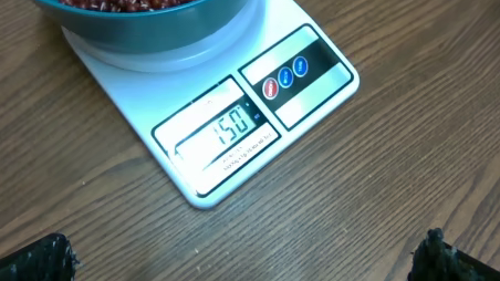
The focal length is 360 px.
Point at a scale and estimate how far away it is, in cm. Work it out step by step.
Position in the image: (219, 100)
Endpoints: (131, 124), (293, 1)
Size in the image = √((293 − 131)² + (124 − 1)²) = 203 px
Physical size ≈ 15.0 cm
Distance = focal length × physical size ÷ size in the image = 360 × 15.0 ÷ 203 = 26.6 cm
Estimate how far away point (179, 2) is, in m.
0.23
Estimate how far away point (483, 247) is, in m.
0.24
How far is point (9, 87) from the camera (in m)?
0.26
